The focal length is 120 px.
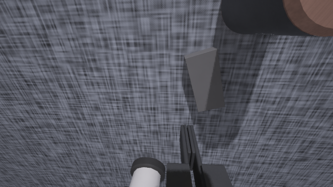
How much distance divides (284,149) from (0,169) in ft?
2.681

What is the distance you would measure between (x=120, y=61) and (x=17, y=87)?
0.227 m

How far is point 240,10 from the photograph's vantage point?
111mm

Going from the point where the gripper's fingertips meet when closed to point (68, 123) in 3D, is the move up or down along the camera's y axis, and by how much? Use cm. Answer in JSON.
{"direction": "down", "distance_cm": 3.2}

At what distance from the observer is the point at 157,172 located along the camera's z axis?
0.294 metres

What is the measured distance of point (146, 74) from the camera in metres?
0.205

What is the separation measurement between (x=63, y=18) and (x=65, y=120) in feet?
0.685

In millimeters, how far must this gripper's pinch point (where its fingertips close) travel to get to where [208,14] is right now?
154

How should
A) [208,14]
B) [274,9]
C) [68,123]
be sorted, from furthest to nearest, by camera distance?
[68,123], [208,14], [274,9]

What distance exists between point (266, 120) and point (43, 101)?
1.462 ft

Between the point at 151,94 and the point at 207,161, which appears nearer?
the point at 151,94

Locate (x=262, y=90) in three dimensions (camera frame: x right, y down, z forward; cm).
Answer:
(16.0, -0.5, 20.1)

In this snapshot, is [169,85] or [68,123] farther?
[68,123]

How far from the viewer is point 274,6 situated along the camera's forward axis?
0.074 meters

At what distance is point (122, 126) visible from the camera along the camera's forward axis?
10.43 inches

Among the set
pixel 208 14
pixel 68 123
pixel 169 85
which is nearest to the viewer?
pixel 208 14

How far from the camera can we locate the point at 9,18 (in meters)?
0.183

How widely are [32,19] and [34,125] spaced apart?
243 millimetres

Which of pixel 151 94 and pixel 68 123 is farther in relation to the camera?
pixel 68 123

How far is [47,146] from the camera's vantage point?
318 millimetres

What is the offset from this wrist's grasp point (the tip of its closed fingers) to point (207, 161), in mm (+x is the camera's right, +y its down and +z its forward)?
(81, 128, 181)

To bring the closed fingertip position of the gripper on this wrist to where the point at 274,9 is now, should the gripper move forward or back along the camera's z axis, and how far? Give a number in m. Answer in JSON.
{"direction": "back", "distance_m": 0.038}

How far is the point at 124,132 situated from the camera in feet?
0.890

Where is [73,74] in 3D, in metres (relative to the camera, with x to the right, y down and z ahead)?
(-0.168, -0.033, 0.217)

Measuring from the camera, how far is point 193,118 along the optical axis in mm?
239

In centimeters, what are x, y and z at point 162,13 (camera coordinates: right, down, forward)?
(-0.5, -10.8, 16.4)

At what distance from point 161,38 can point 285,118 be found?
262 mm
